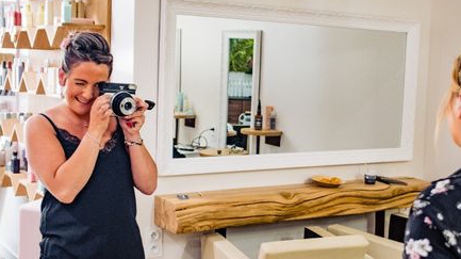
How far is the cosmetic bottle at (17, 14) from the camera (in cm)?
438.3
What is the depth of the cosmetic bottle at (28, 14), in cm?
421.9
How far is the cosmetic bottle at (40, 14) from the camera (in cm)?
403.5
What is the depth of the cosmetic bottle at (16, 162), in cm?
441.8
